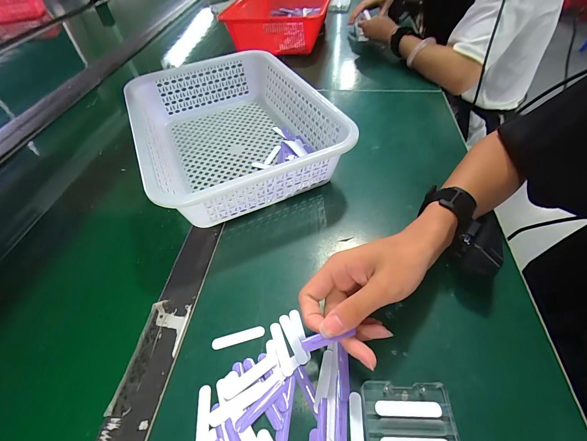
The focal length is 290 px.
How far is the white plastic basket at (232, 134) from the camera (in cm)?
45.8
